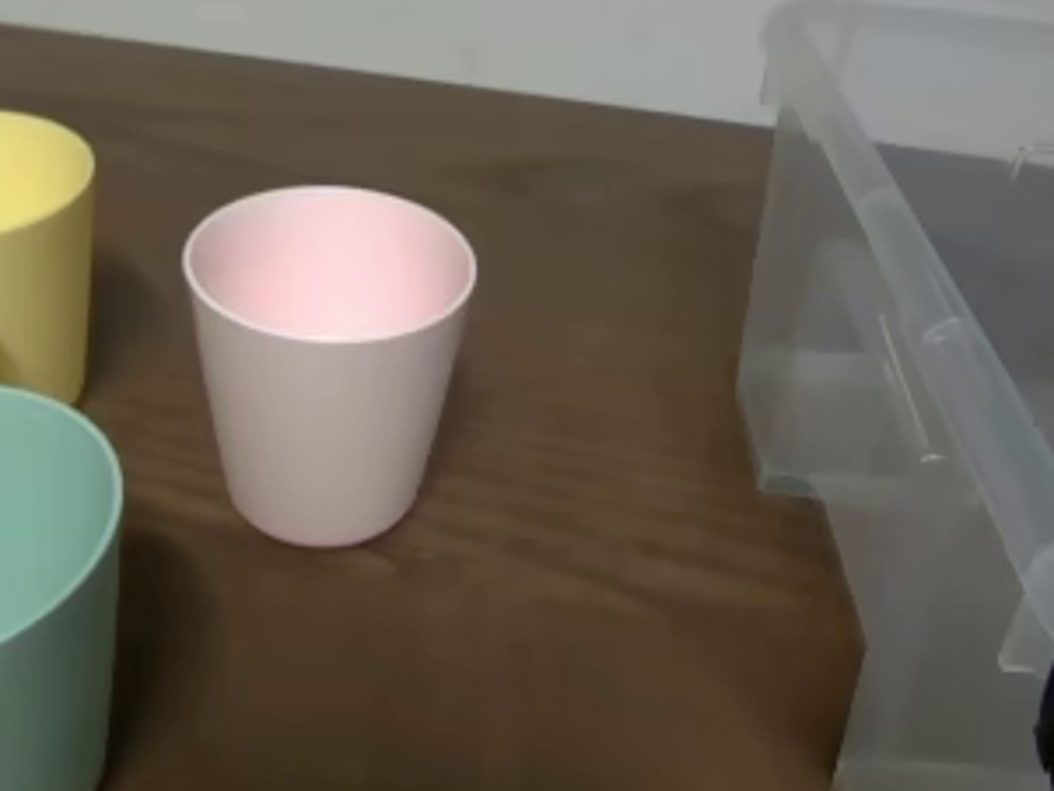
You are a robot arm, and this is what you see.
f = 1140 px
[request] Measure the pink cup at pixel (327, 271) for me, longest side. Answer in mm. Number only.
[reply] 101
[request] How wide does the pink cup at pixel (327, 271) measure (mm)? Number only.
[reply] 67
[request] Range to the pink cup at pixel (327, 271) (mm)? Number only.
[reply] 342
